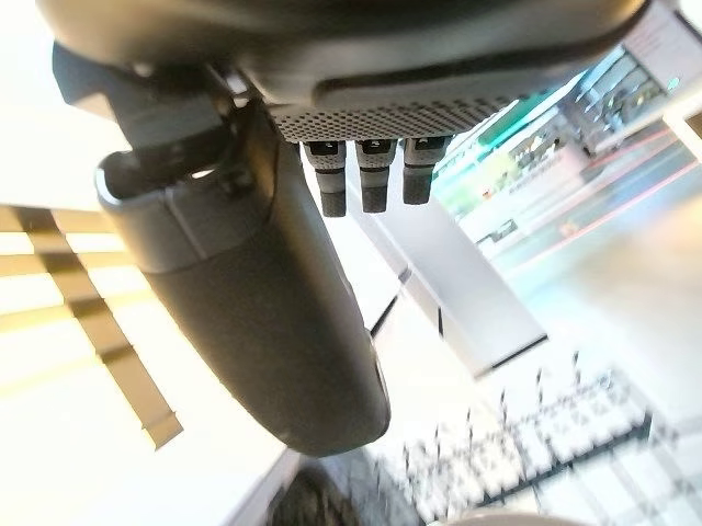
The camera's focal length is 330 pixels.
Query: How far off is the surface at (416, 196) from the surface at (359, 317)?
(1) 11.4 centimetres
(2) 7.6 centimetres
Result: (1)
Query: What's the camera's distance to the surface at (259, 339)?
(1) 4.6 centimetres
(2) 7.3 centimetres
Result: (2)
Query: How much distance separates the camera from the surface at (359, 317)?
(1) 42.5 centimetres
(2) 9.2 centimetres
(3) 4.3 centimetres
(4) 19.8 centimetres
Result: (2)
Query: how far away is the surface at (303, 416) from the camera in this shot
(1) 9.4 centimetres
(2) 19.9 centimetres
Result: (1)
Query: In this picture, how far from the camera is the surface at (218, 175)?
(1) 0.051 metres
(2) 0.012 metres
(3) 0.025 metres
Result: (1)
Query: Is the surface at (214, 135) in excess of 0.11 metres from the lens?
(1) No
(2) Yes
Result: (1)
